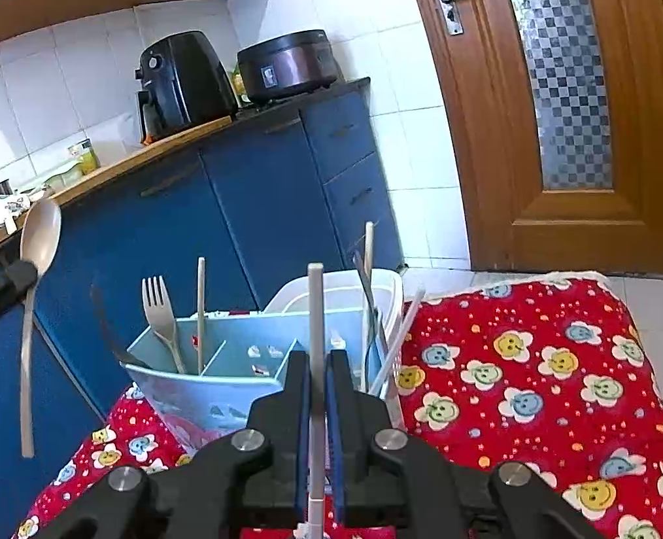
- Judge whether the point at 300,87 lies more than 1.6 metres away from the camera. (Y/N)
- N
- Please tell me the depth of the spoon @ 41,241 as seen from the camera. I need it in m.
- 0.212 metres, roughly.
- Can you see whether the wooden door @ 541,35 or the point at 163,170 is farther from the camera?
- That would be the wooden door @ 541,35.
